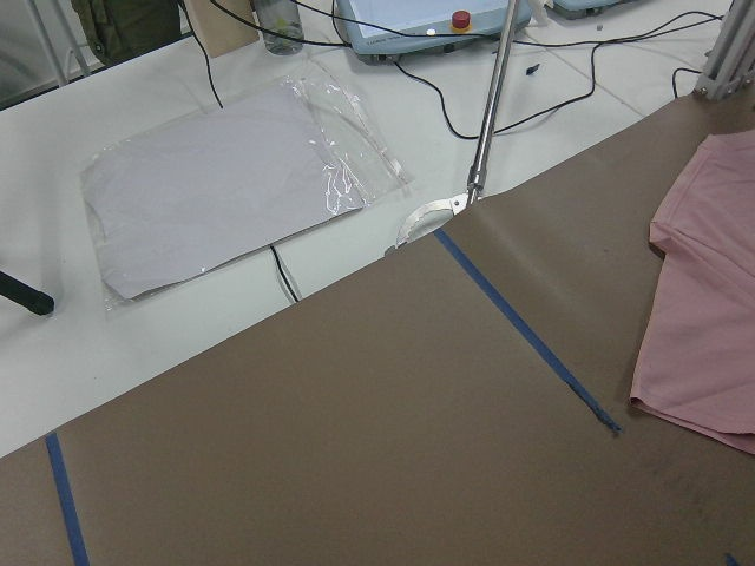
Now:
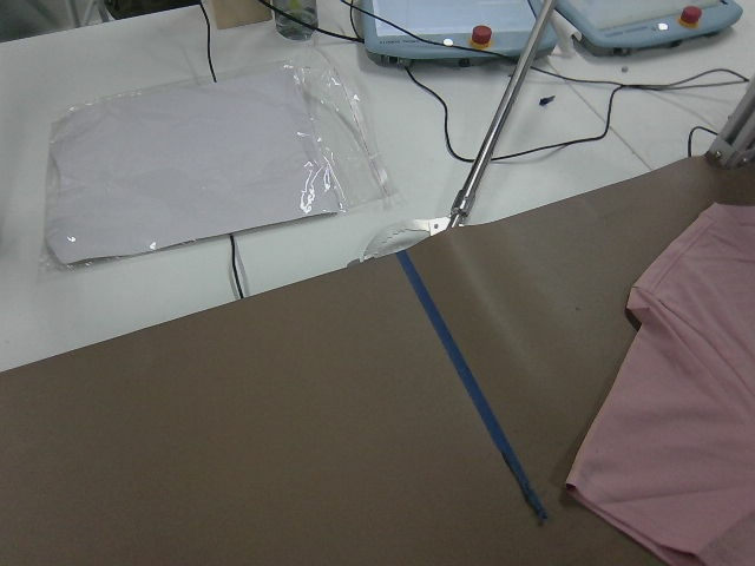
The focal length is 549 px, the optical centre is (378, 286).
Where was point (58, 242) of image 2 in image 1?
[116, 280]
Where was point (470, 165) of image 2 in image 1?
[475, 142]
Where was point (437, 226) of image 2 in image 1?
[457, 203]
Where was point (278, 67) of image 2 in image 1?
[278, 84]
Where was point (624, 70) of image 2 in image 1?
[599, 28]
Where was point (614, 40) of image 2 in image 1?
[585, 2]
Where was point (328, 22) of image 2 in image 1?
[313, 33]
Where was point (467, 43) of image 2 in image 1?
[449, 29]
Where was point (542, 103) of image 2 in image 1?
[528, 72]
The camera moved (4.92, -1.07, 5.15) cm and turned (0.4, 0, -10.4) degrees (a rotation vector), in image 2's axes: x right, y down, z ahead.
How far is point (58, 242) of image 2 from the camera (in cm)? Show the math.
Same point in image 1: (116, 280)
Lens distortion: small
Without the rotation = (116, 280) rotated by (-0.4, 0, 10.4) degrees = (121, 237)
Disparity in x = 121 - 58 = 63 px
Pixels from centre = 121 - 378 = -257 px
Depth = (focal length * move right - pixels from centre * move ahead) / disparity = (549 * 4.92 - (-257) * 5.15) / 63 = (2701.08 - (-1323.55)) / 63 = 4024.63 / 63 = 63.9 cm
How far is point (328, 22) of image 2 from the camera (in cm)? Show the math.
Same point in image 1: (313, 33)
Lens distortion: small
Without the rotation = (313, 33) rotated by (-0.4, 0, 10.4) degrees = (359, 30)
Disparity in x = 359 - 328 = 31 px
Pixels from centre = 359 - 378 = -19 px
Depth = (focal length * move right - pixels from centre * move ahead) / disparity = (549 * 4.92 - (-19) * 5.15) / 31 = (2701.08 - (-97.85)) / 31 = 2798.93 / 31 = 90.3 cm
